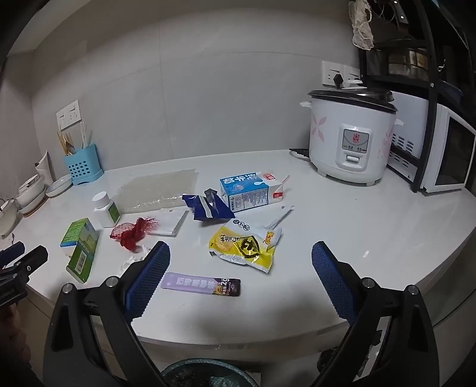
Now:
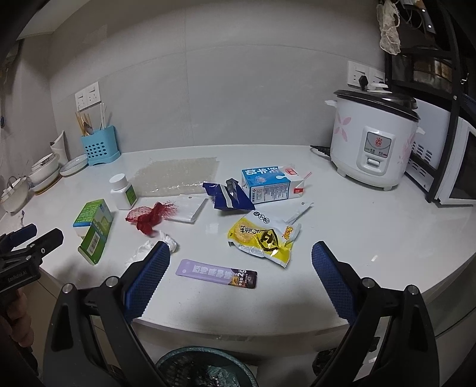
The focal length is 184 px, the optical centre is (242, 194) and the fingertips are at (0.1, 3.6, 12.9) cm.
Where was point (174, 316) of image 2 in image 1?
[165, 329]
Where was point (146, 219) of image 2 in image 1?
[129, 235]
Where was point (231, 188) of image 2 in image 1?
[210, 198]
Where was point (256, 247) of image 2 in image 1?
[237, 255]
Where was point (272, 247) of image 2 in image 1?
[253, 253]
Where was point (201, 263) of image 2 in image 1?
[184, 275]
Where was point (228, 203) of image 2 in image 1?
[208, 213]
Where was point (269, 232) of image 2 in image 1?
[249, 239]
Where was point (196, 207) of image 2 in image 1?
[177, 220]
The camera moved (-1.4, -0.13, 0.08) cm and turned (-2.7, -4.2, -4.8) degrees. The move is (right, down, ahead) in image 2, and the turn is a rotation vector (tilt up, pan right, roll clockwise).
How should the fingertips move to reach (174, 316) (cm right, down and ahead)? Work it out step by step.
Match in image 1: (165, 329)
Lens distortion: too large to triangulate
Depth by eye ≈ 16.4 cm
Right of the camera ≈ -7.8 cm
Down from the camera ≈ 13.8 cm
Offset = (right, down, depth) − fingertips = (-7.8, 13.8, 16.4) − (0.1, 3.6, 12.9) = (-7.9, 10.2, 3.5) cm
Between the fingers? no
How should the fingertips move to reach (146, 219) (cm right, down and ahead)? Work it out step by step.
Match in image 1: (129, 235)
Lens distortion: too large to triangulate
Depth by eye ≈ 27.2 cm
Right of the camera ≈ -15.8 cm
Down from the camera ≈ 4.3 cm
Offset = (right, down, depth) − fingertips = (-15.8, 4.3, 27.2) − (0.1, 3.6, 12.9) = (-15.9, 0.7, 14.3) cm
Between the fingers? no
